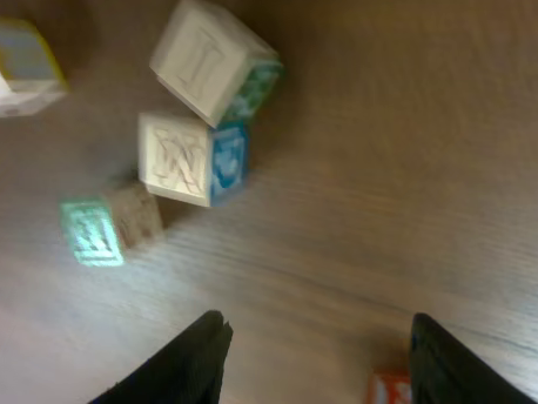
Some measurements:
(1) After a 90-degree clockwise rotation of the image, is the pale-wood lettered cube at x=215, y=64 positioned above or below the pale cube at x=1, y=69?
Solution: below
(2) Once the image is turned upside down by a half-turn rotation, is the pale cube at x=1, y=69 on the right or left of the green-faced cube at x=111, y=221?
Solution: right
(3) If I want to set a napkin beside the green-faced cube at x=111, y=221 on the side facing the pale-wood lettered cube at x=215, y=64, which side of the green-faced cube at x=111, y=221 is that in the image, right or left?
Solution: right
(4) Were the photo printed and hung upside down on a wall, which of the pale cube at x=1, y=69 or the green-faced cube at x=111, y=221 would be seen nearer the ceiling?
Solution: the green-faced cube
